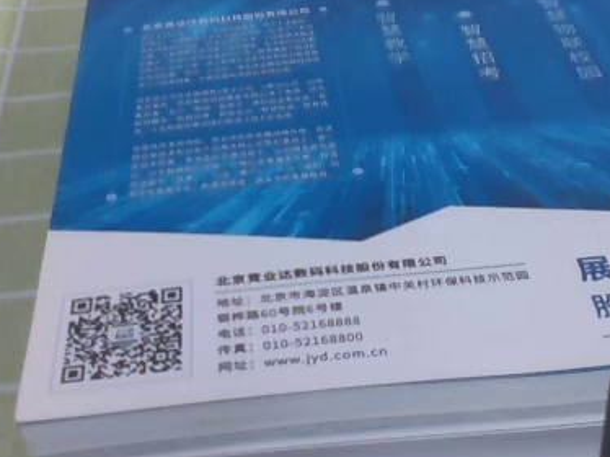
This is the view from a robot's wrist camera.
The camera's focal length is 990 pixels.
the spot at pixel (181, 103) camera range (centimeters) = 31
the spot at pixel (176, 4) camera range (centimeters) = 35
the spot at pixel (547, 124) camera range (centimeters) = 28
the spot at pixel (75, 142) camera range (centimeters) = 29
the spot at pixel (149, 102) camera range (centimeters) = 31
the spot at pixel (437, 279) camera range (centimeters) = 24
